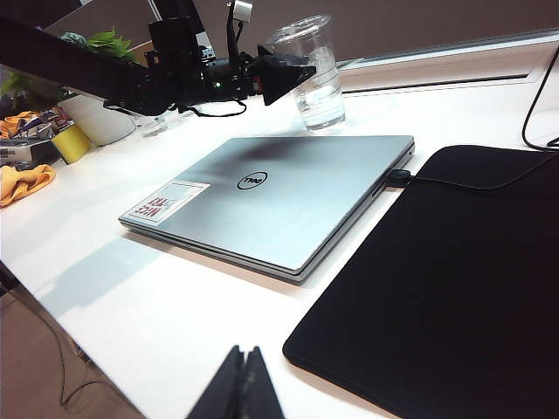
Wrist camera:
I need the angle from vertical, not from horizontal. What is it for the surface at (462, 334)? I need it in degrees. 90
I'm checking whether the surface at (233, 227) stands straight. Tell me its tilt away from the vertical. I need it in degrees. 90
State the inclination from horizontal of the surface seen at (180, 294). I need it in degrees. 0
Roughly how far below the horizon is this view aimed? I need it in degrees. 29
